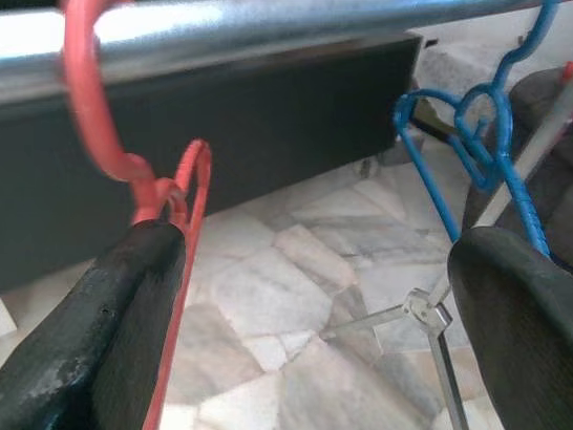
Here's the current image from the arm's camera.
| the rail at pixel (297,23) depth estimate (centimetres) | 15 |
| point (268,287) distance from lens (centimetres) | 108 |
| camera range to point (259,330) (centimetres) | 98 |
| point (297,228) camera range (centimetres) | 127 |
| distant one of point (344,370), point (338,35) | point (344,370) |
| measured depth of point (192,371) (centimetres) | 89 |
